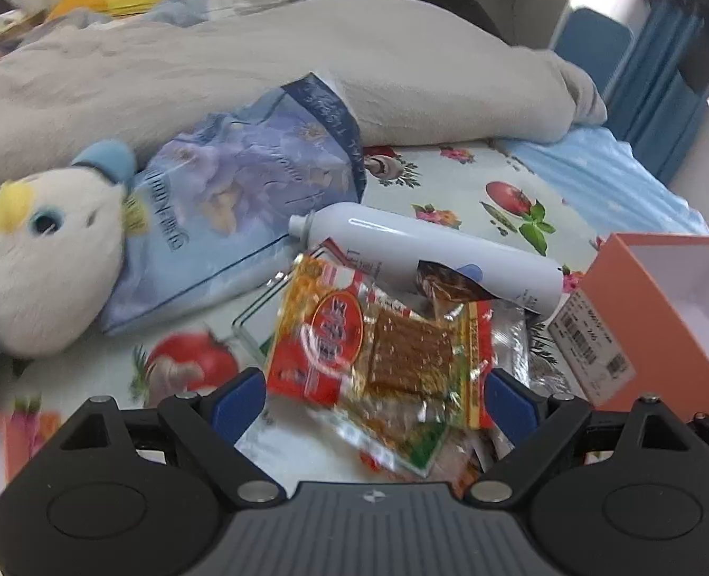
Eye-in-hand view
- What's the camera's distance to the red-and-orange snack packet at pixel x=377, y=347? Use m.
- Roughly 0.242 m
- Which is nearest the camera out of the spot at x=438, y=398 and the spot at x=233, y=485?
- The spot at x=233, y=485
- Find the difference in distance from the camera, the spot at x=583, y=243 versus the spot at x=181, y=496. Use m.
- Roughly 0.386 m
